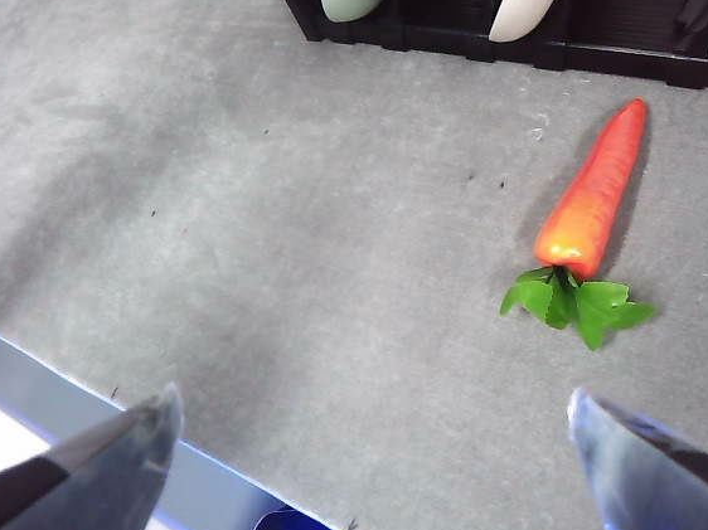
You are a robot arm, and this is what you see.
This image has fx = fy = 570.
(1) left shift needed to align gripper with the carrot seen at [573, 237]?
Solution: nope
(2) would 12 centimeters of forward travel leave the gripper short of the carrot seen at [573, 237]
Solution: yep
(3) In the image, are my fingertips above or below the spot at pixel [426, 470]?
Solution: above
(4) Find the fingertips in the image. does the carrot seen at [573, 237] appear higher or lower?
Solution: higher
